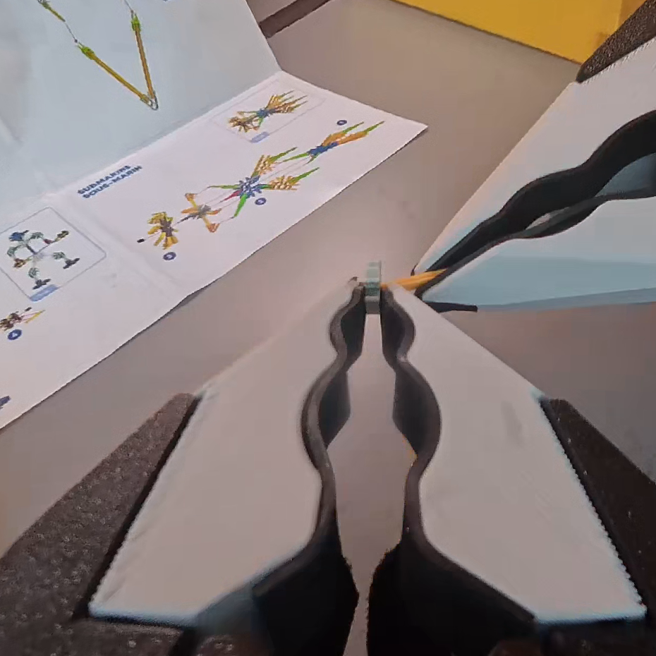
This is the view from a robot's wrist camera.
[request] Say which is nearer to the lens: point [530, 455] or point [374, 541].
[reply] Point [530, 455], it seems.
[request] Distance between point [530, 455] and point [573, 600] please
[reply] The distance is about 24 mm.
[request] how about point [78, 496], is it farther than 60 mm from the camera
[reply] Yes.
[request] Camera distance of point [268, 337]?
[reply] That's 270 mm.
